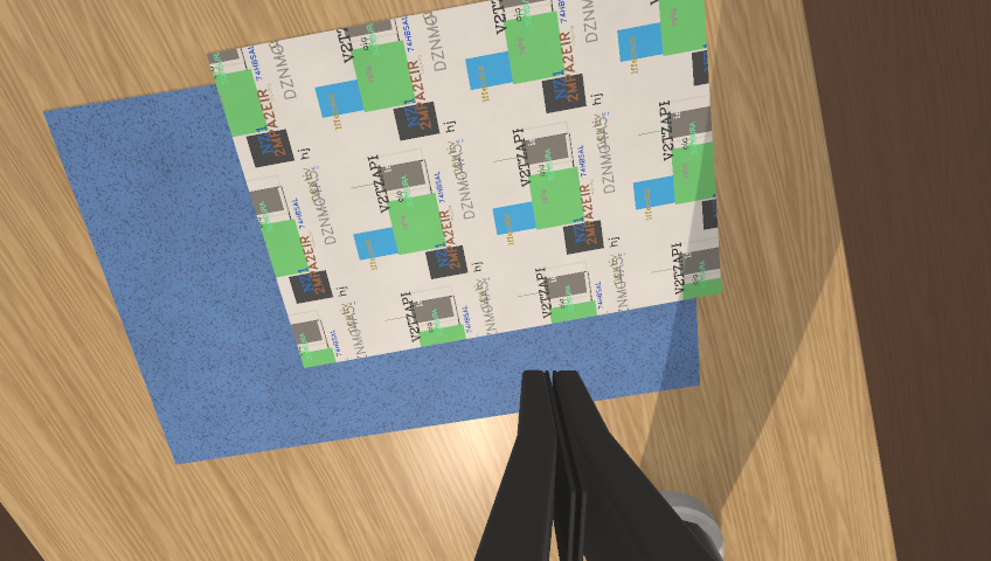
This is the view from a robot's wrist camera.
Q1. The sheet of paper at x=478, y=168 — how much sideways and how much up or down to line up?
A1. left: 0.018 m, up: 0.017 m

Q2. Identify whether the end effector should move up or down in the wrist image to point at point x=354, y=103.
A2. up

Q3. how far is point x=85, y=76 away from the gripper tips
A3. 0.379 m

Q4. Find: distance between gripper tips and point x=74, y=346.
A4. 0.418 m

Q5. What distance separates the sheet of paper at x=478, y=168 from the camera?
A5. 0.379 m

